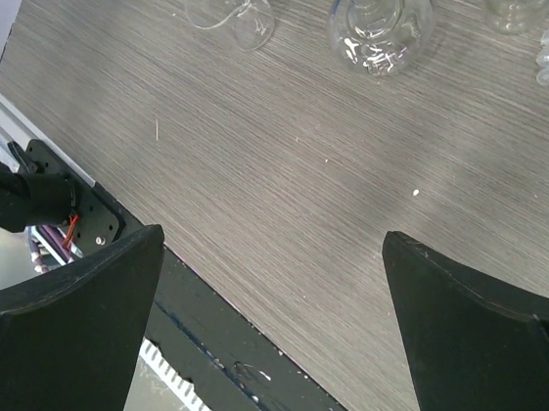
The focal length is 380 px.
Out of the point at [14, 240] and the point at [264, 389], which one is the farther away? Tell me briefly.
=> The point at [14, 240] is farther.
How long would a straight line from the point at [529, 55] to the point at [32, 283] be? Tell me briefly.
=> Approximately 324 millimetres.
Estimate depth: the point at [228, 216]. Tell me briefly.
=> Around 385 millimetres.
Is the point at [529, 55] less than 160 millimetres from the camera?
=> No
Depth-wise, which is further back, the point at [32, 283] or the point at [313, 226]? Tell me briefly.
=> I'd go with the point at [313, 226].
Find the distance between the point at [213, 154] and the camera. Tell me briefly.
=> Maybe 391 millimetres.
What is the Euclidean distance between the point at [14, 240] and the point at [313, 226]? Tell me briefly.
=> Best guess: 456 millimetres.
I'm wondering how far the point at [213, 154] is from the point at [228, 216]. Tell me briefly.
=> approx 66 millimetres
